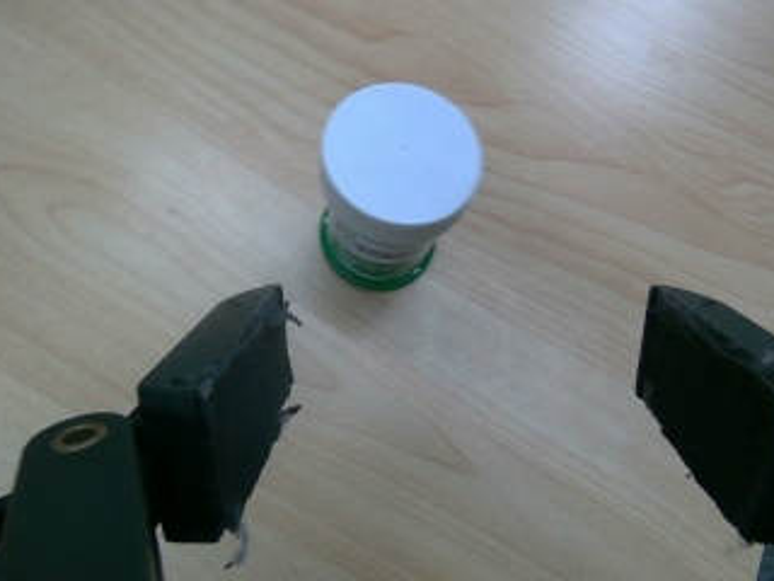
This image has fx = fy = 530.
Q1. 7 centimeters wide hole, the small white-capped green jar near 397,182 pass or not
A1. Yes

